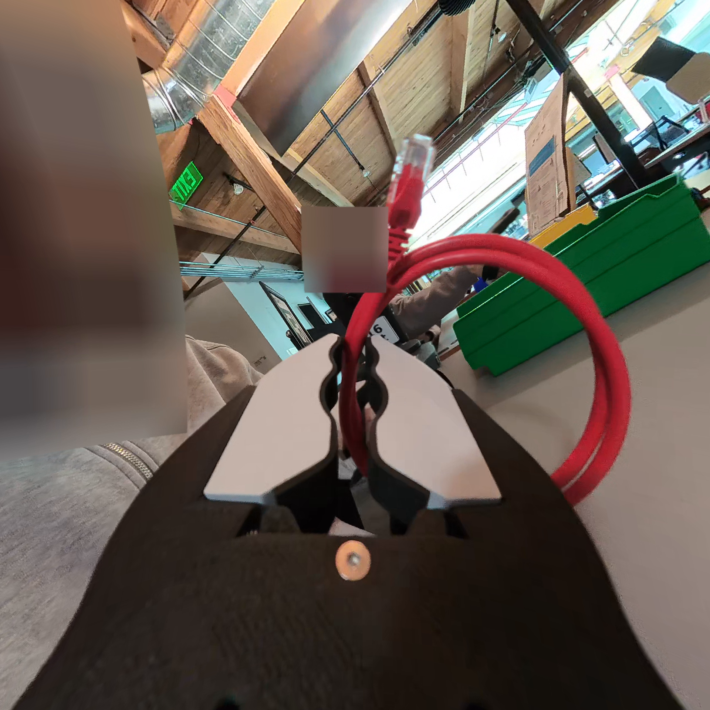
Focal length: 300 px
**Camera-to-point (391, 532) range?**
32.9 cm from the camera.

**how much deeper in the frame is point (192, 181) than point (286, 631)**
About 246.8 cm further away.

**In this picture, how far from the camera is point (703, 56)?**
It's about 165.6 cm away.

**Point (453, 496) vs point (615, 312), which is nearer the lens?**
Point (453, 496) is nearer the lens.

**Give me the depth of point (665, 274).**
Approximately 34.2 cm.

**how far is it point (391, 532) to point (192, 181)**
308.2 cm

